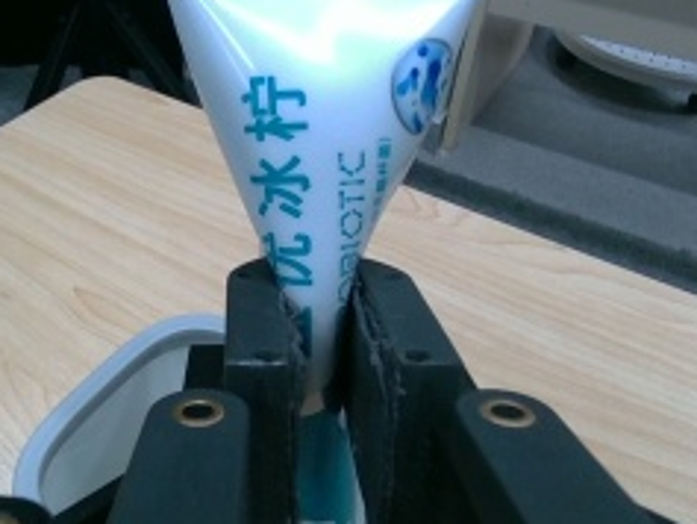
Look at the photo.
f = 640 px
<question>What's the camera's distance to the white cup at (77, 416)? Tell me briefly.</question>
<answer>About 15.6 cm.</answer>
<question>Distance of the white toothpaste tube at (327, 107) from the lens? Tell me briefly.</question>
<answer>Depth: 7.9 cm.</answer>
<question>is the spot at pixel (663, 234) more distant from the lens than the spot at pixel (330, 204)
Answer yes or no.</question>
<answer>Yes.</answer>
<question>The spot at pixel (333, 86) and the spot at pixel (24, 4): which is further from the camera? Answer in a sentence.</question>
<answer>The spot at pixel (24, 4) is more distant.</answer>
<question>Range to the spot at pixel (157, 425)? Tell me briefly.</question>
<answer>About 6.6 cm.</answer>
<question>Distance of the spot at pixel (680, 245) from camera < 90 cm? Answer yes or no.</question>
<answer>No.</answer>
